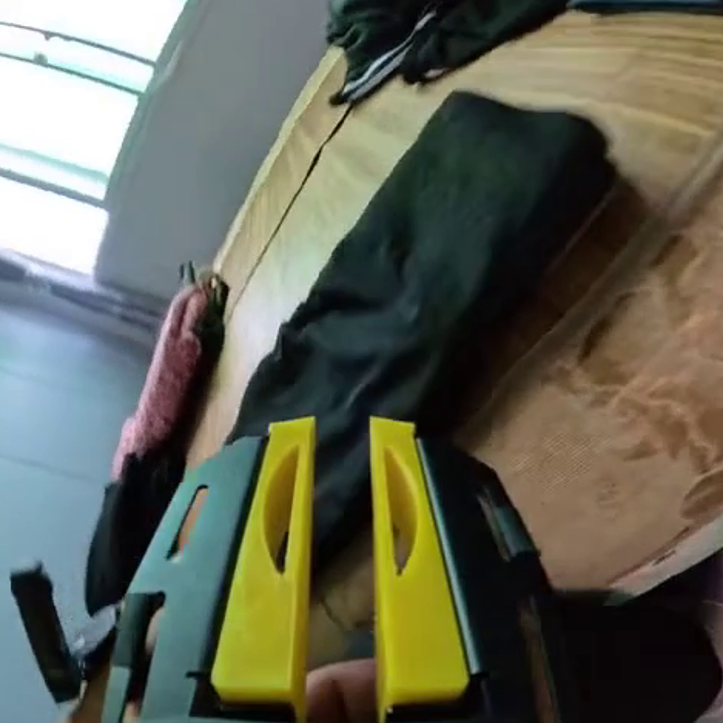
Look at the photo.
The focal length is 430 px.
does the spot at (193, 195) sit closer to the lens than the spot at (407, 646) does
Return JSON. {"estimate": false}
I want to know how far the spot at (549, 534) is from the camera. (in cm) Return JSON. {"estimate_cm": 19.1}
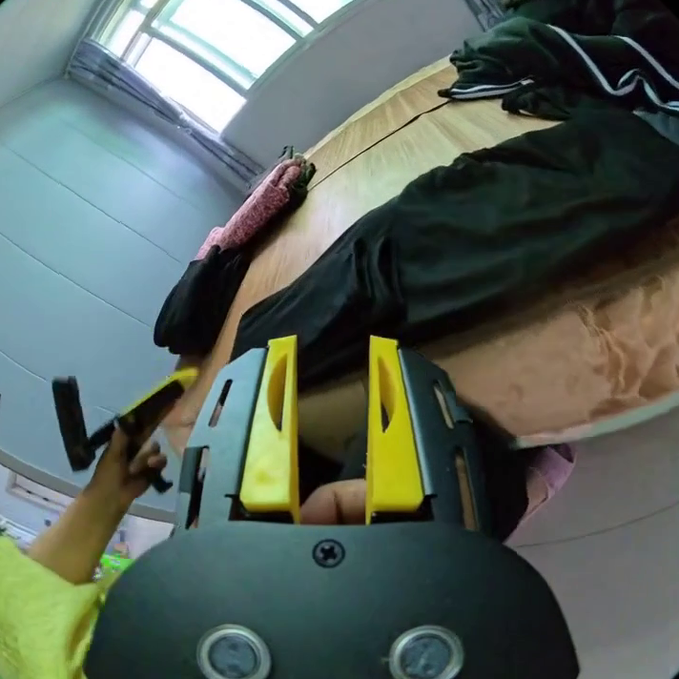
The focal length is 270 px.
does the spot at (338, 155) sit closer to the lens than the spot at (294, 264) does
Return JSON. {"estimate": false}
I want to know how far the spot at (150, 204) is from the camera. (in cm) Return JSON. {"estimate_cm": 154.0}
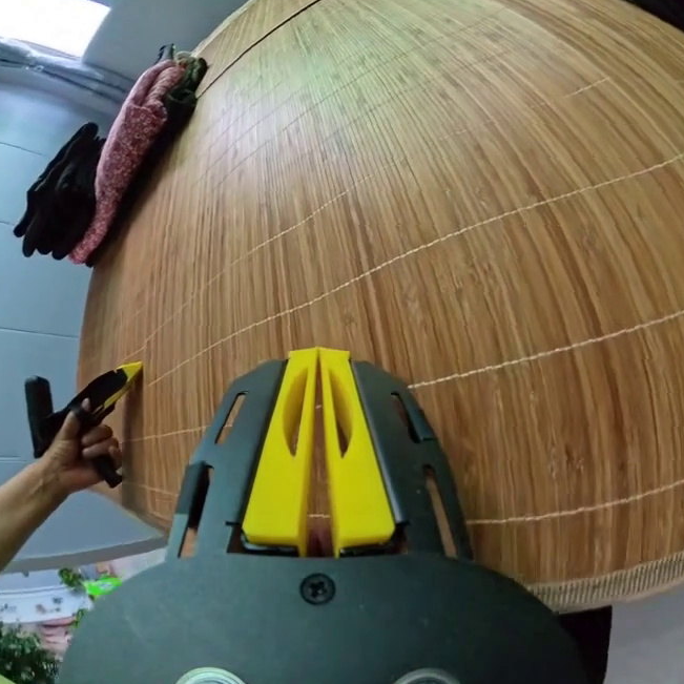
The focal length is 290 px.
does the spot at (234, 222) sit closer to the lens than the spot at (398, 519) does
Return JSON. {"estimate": false}
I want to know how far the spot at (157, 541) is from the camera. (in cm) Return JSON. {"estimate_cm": 103.9}
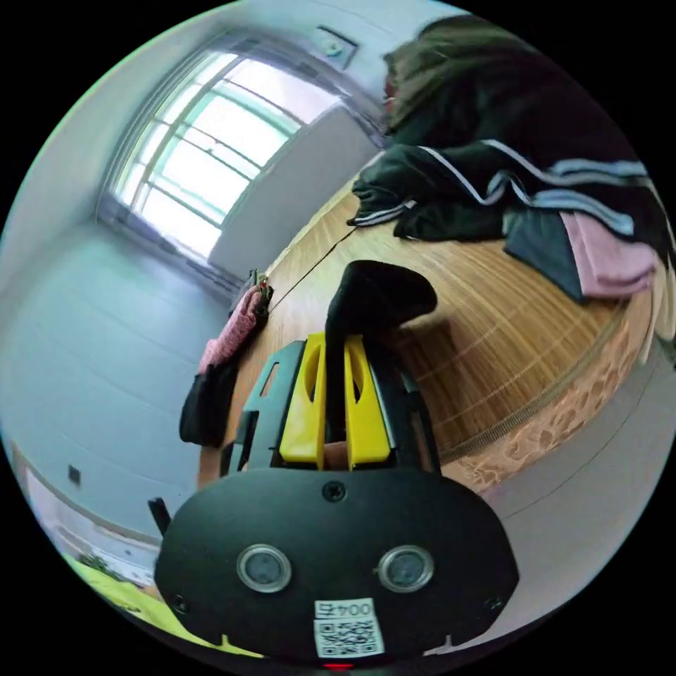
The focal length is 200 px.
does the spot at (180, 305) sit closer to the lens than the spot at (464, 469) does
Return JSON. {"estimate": false}
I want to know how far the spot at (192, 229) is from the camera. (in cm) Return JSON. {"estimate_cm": 177.0}
